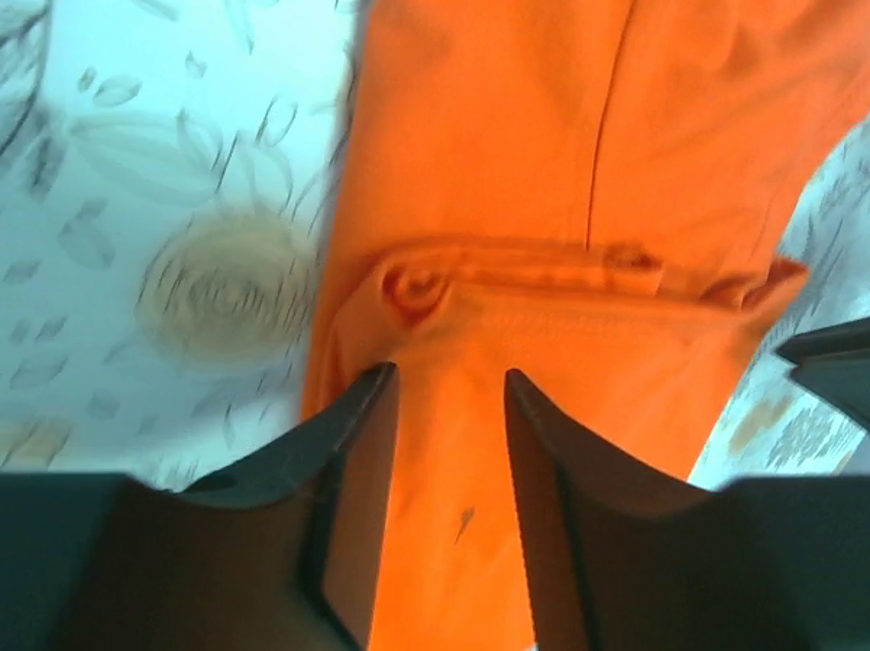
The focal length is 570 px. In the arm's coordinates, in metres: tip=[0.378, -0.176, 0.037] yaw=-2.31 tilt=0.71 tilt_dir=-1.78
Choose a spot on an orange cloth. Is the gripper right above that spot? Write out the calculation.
Orange cloth: at (589, 138)
Where the gripper would land: (427, 361)
Gap right in the image ≈ 0.055 m
Gap up in the image ≈ 0.052 m
Image right, in the arm's axes = (cos(yaw), sin(yaw)) = (cos(-2.31), sin(-2.31)) = (-0.674, -0.739)
Image up, in the arm's axes = (-sin(yaw), cos(yaw)) = (0.739, -0.674)
Move = gap right × image right + gap up × image up = 0.055 × (-0.674, -0.739) + 0.052 × (0.739, -0.674) = (0.001, -0.076) m
Goal = tip + move = (0.378, -0.176) + (0.001, -0.076) = (0.379, -0.252) m
Distance to move = √(0.001² + (-0.076)²) = 0.076 m
Lined up (within 0.02 m)? 0.076 ≥ 0.02, so no
